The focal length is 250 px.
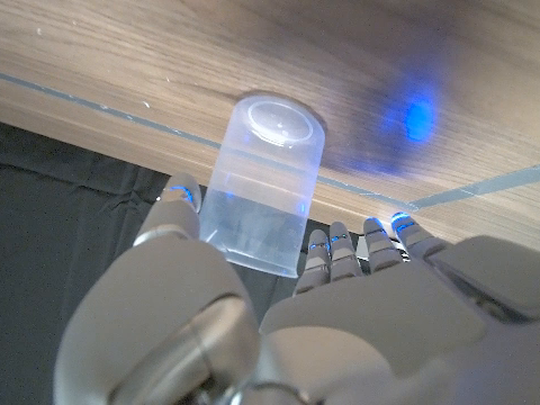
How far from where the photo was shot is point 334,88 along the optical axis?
0.456 feet

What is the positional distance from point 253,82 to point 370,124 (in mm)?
78

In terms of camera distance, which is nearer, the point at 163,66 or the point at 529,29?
the point at 529,29

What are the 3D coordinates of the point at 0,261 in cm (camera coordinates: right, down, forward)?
(-63.8, 13.0, 60.4)

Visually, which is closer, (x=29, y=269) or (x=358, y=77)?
(x=358, y=77)

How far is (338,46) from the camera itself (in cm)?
11.3

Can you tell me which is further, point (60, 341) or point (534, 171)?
point (60, 341)

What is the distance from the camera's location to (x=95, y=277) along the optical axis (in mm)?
601

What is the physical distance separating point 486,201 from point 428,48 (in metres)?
0.16

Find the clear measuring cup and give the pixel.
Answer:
(259, 186)

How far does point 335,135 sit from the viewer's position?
18.7cm

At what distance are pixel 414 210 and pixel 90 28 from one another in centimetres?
33.1

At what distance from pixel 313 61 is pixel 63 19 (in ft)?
0.56

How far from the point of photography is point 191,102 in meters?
0.22

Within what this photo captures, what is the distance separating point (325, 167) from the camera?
0.26m

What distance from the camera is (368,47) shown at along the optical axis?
0.11 metres

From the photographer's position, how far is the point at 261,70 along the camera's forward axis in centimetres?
14.7

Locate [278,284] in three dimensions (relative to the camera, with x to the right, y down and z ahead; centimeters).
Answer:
(2.1, 17.9, 58.4)
